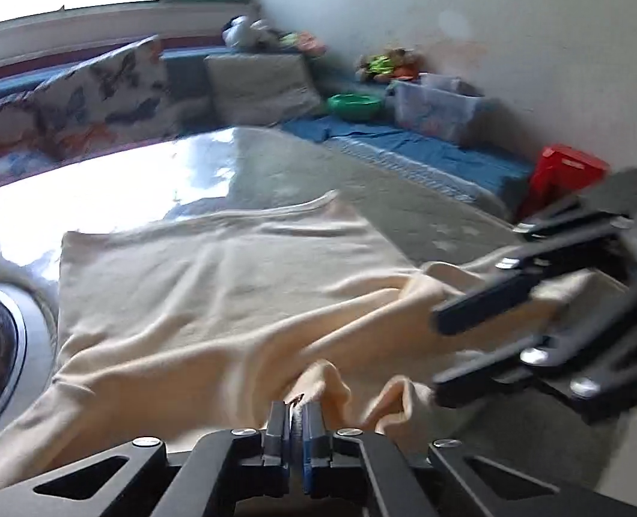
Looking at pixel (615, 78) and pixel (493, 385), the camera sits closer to pixel (493, 385).
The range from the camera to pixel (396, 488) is 8 cm.
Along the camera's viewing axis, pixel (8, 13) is 186 cm out.
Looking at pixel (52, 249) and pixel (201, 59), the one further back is pixel (201, 59).
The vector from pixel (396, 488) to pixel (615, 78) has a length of 223 cm.
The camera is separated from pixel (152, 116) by 185 cm.
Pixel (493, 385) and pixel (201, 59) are 228 cm apart.
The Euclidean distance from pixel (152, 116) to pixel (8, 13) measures 132 cm.
